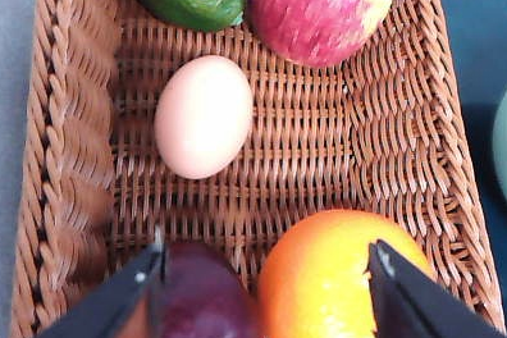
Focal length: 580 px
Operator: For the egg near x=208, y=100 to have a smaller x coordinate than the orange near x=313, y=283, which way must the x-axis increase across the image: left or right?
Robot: right
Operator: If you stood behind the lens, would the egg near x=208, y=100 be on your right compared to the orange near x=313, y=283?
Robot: no
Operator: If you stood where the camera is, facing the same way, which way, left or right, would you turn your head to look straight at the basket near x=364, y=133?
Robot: right
